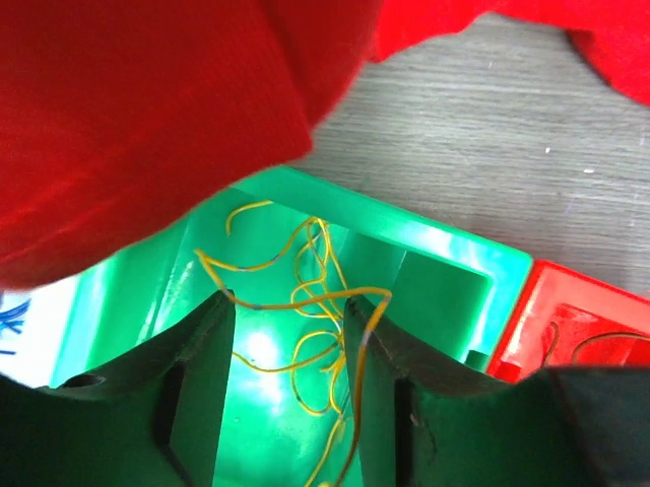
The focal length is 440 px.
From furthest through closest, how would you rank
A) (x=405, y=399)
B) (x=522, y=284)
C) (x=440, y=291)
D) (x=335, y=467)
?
(x=335, y=467)
(x=440, y=291)
(x=522, y=284)
(x=405, y=399)

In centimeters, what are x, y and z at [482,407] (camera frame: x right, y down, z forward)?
(1.6, 1.6, 4.5)

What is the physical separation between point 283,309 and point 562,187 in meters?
0.139

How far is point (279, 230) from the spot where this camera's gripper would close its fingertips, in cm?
5.3

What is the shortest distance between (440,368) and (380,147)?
13.2 cm

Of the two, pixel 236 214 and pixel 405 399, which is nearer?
pixel 405 399

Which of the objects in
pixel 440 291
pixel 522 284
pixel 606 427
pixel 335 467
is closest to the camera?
pixel 606 427

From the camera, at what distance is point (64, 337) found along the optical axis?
0.120m

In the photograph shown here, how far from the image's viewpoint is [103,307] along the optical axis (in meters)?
0.126

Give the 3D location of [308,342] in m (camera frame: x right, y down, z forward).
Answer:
(-0.008, 0.046, 0.205)

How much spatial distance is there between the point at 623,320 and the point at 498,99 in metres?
0.108

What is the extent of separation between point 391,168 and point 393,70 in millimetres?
42

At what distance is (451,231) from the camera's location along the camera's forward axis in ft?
0.411

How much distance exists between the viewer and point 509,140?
0.660ft

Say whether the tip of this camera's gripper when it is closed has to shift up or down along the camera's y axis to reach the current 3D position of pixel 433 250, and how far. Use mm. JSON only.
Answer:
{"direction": "up", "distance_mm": 18}

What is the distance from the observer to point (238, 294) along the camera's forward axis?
0.198m

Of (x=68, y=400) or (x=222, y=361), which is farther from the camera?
(x=222, y=361)

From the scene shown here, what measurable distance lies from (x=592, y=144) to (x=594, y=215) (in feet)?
0.106

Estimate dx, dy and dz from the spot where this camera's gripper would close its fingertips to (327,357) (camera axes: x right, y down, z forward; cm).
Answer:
(1.4, 3.4, 5.8)

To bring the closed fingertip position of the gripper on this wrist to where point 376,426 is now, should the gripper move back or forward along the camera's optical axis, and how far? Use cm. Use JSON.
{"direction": "back", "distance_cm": 5.7}

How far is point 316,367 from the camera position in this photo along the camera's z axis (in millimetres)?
207

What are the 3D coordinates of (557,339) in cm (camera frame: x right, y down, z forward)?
(10.7, 4.5, 21.0)

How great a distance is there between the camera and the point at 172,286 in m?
0.193

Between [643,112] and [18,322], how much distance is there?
295 millimetres

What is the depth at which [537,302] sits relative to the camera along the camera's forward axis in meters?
0.129

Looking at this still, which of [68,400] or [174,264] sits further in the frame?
[174,264]

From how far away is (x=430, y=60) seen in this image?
19.3cm
